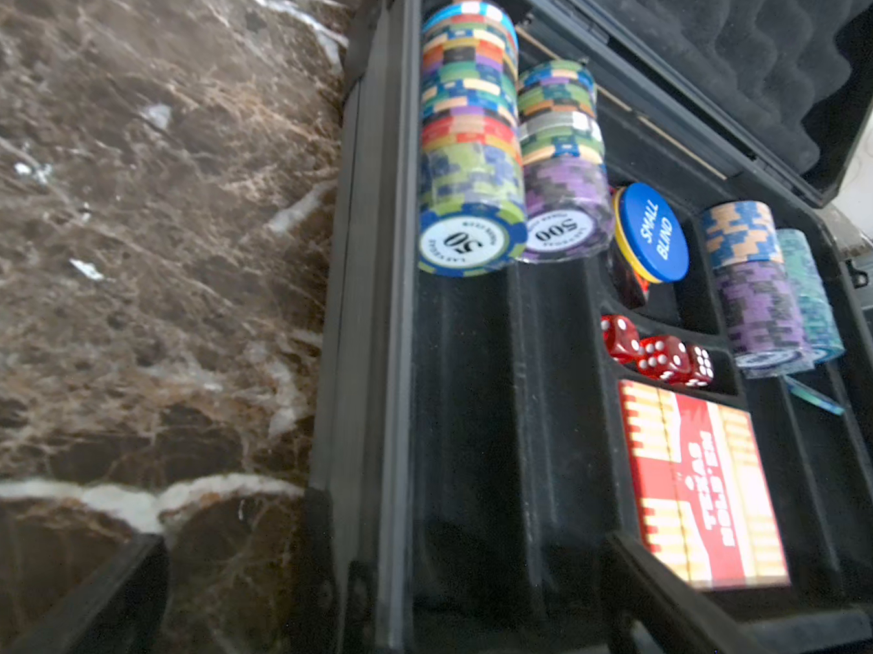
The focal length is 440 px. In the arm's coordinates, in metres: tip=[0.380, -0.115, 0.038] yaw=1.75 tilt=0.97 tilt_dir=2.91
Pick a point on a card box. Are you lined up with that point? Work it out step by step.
Card box: at (705, 481)
Spot straight below the gripper: (326, 546)
Gap right in the picture ~ 0.143 m
Gap up in the picture ~ 0.017 m
Picture right, in the arm's axes = (cos(yaw), sin(yaw)) = (cos(1.75), sin(1.75)) = (-0.178, 0.984)
Picture up, in the arm's axes = (-sin(yaw), cos(yaw)) = (-0.984, -0.178)
Move = gap right * picture right + gap up * picture up = 0.143 * (-0.178, 0.984) + 0.017 * (-0.984, -0.178) = (-0.042, 0.138) m
Goal = tip + move = (0.380, -0.115) + (-0.042, 0.138) = (0.338, 0.023) m
Distance to move = sqrt((-0.042)**2 + 0.138**2) = 0.144 m
Lined up (within 0.02 m)? 0.144 >= 0.02, so no
